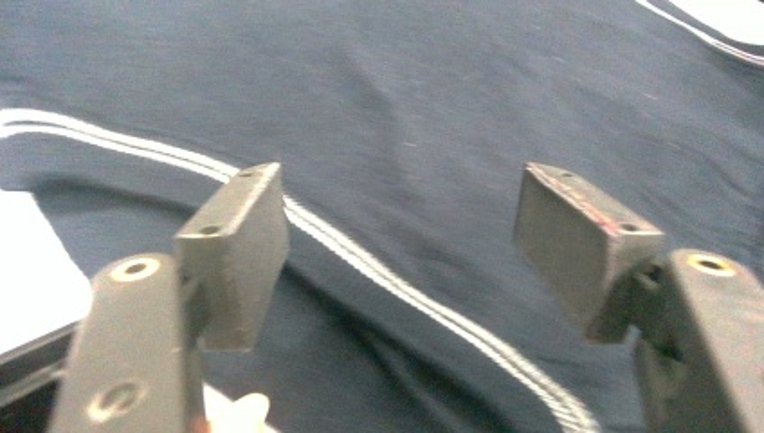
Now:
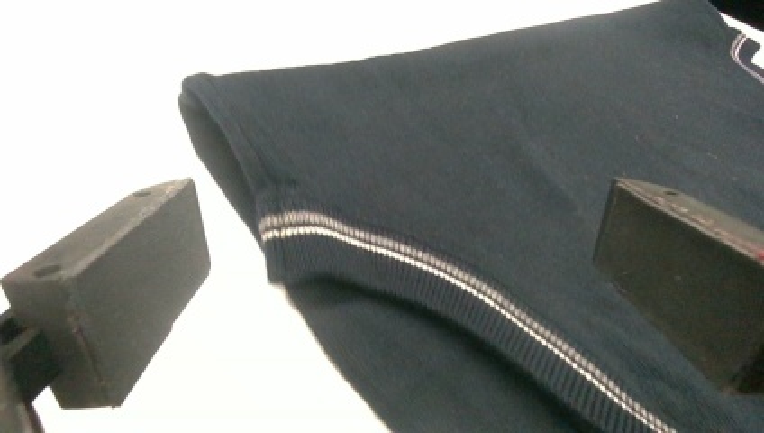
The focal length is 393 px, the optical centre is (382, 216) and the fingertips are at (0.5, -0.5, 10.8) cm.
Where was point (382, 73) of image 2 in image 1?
out of view
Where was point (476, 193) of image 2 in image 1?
[285, 100]
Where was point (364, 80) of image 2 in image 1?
out of view
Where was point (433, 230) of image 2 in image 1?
[219, 133]
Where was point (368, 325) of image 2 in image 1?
[125, 230]
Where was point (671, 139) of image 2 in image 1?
[522, 46]
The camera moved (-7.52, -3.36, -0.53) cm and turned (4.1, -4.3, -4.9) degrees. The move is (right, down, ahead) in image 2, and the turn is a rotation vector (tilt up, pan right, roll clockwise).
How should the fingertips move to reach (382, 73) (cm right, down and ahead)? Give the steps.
Same point in image 1: out of view, so can't triangulate
Estimated depth ≈ 24.2 cm
Right of the camera = (x - centre x) · depth / focal length = (382 - 382) · 24.2 / 393 = 0.0 cm
Down from the camera = (y - centre y) · depth / focal length = (73 - 216) · 24.2 / 393 = -8.8 cm
Offset = (right, down, depth) - fingertips = (0.0, -8.8, 24.2) - (0.5, -0.5, 10.8) = (-0.5, -8.3, 13.4) cm
If I closed now, would that point be between the fingertips? no
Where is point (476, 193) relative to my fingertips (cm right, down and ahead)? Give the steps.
Same point in image 1: (285, 100)
Lens distortion: small
Without the rotation = (285, 100) rotated by (-4.1, 4.3, 4.9) degrees = (326, 125)
Parallax in x = 326 - 476 = -150 px
Pixels from centre = 326 - 382 = -56 px
Depth = (focal length · move right - pixels from centre · move ahead) / parallax = (393 · (-7.52) - (-56) · (-0.53)) / (-150) = (-2955.36 - 29.68) / (-150) = -2985.04 / (-150) = 19.9 cm
Right of the camera = (x - centre x) · depth / focal length = (476 - 382) · 19.9 / 393 = 4.8 cm
Down from the camera = (y - centre y) · depth / focal length = (193 - 216) · 19.9 / 393 = -1.2 cm
Offset = (right, down, depth) - fingertips = (4.8, -1.2, 19.9) - (0.5, -0.5, 10.8) = (4.3, -0.7, 9.1) cm
If I closed now, would that point be between the fingertips? no
